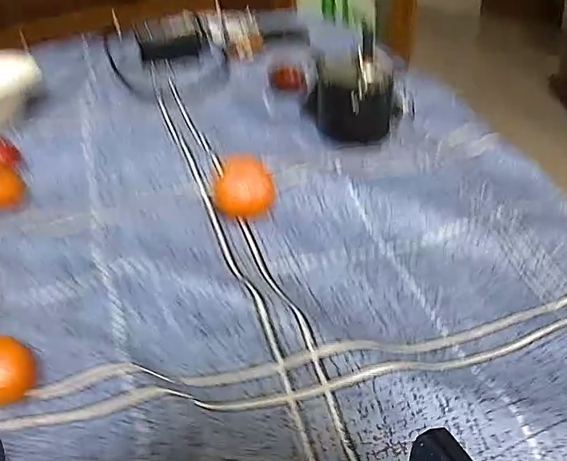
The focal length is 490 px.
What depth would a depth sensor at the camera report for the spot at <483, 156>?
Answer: approximately 13.4 inches
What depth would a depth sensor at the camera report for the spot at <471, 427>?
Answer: approximately 7.1 inches
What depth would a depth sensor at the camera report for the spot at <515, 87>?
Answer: approximately 103.3 inches
